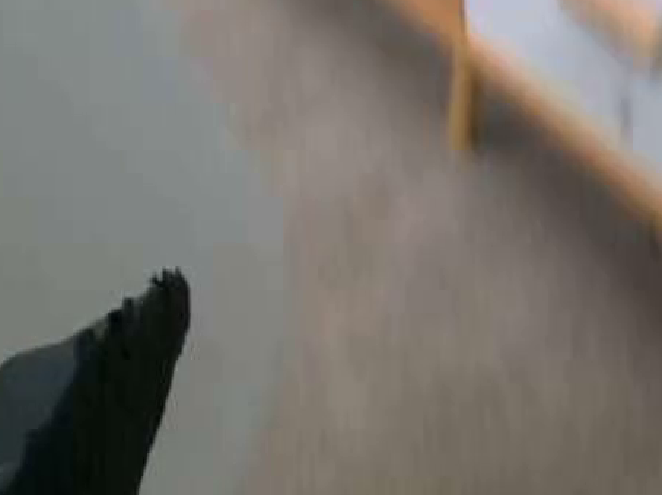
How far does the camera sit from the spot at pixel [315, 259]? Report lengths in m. Estimated at 0.833 meters.
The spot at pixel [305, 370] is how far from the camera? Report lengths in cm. 71.4 centimeters or so.
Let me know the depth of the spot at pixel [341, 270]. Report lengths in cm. Approximately 81.3 centimeters.
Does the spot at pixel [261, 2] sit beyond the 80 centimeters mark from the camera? Yep
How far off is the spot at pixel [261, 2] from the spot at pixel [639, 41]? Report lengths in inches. ~39.2 inches
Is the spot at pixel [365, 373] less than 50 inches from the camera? Yep
